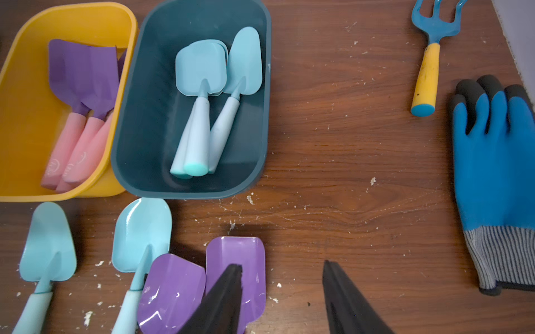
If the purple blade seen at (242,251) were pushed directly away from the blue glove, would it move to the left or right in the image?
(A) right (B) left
(B)

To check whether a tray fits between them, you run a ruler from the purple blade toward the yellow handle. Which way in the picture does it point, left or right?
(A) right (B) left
(A)

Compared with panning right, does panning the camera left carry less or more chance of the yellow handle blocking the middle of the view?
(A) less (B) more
(A)

